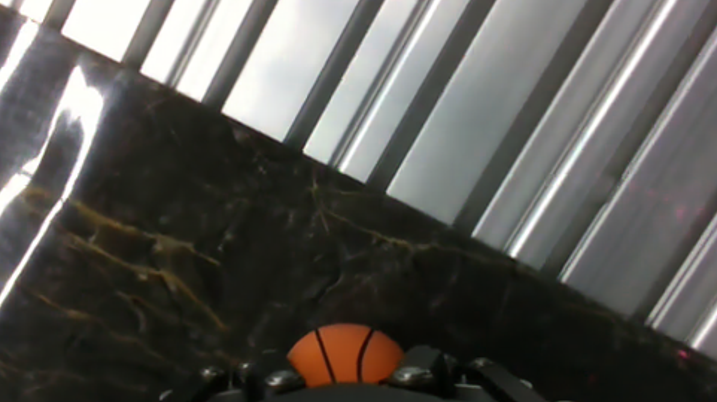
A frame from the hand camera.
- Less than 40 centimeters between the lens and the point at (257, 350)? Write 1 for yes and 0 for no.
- 1
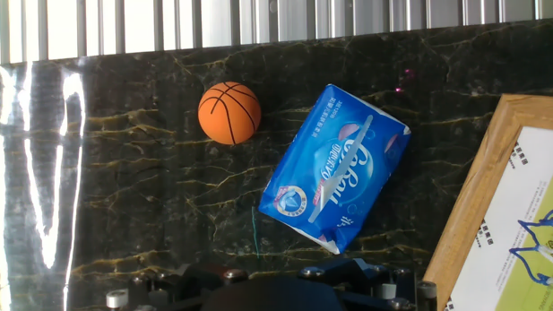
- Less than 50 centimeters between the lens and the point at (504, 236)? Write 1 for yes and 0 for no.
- 1
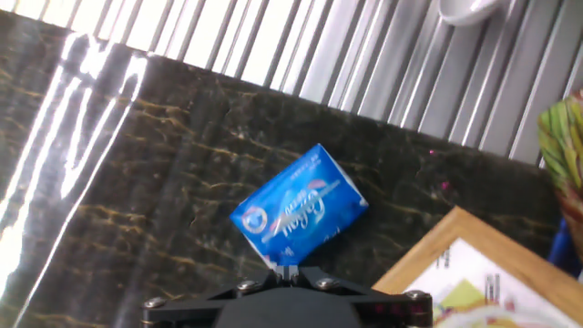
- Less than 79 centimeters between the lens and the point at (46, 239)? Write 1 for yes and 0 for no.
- 1
